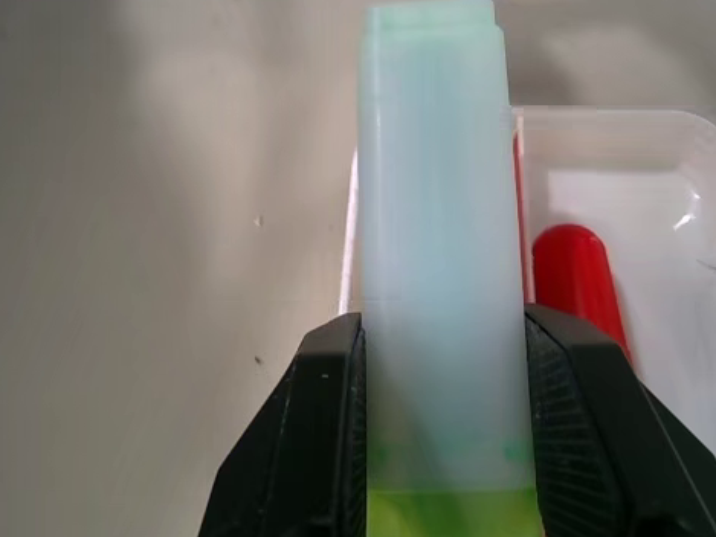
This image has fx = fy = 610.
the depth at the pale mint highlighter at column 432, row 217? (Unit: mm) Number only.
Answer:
92
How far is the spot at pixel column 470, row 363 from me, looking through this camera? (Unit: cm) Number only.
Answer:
8.6
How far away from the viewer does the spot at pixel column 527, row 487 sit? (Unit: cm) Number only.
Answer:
8.2
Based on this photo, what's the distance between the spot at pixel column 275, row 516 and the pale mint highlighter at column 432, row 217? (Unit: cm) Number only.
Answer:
5.0
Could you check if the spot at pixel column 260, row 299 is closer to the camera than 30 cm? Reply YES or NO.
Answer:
YES
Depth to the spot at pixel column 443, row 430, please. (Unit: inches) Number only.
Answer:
3.3
